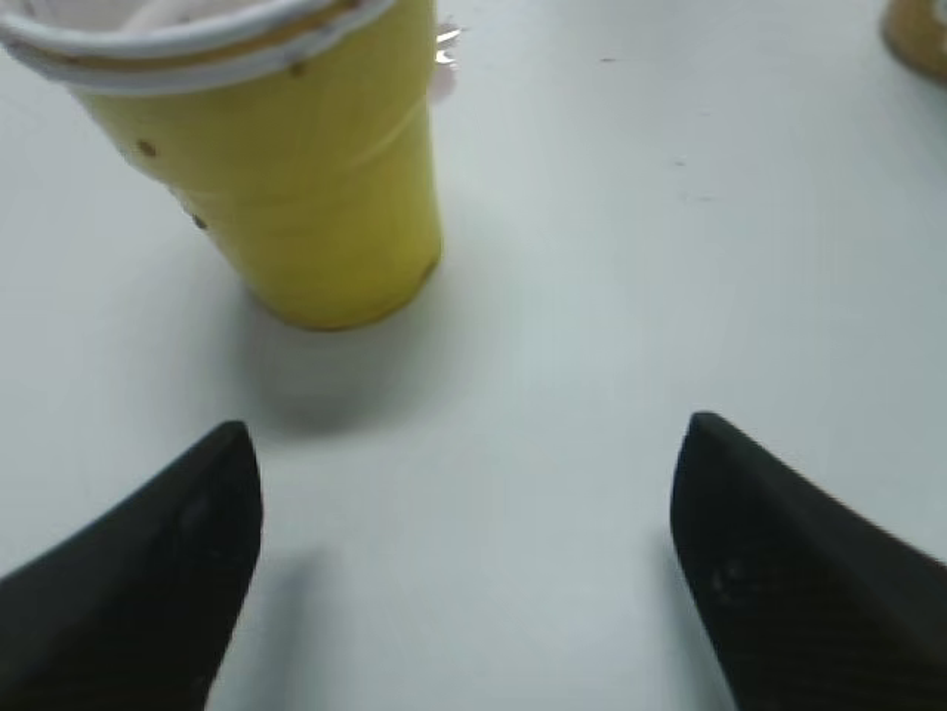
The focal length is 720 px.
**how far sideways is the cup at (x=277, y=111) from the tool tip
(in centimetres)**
2.8cm to the left.

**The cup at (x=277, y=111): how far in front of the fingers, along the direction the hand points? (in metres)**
Approximately 0.011m.

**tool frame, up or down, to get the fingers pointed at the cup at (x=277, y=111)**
Up.

